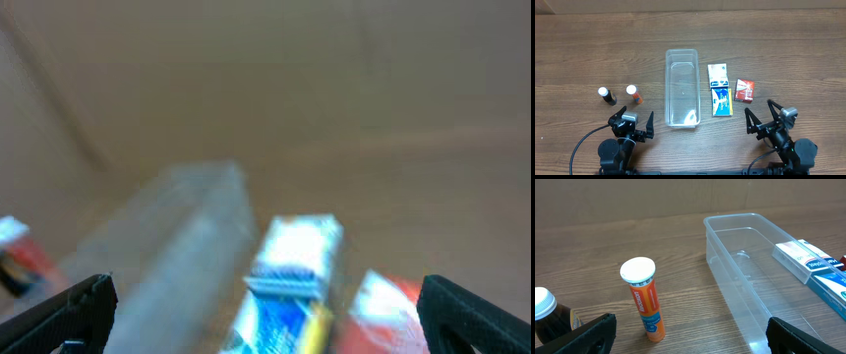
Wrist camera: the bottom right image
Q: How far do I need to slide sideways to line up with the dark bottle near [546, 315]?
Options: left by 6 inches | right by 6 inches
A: left by 6 inches
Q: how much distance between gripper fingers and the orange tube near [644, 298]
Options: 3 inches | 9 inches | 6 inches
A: 3 inches
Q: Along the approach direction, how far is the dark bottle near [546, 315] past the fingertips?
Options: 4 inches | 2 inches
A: 2 inches
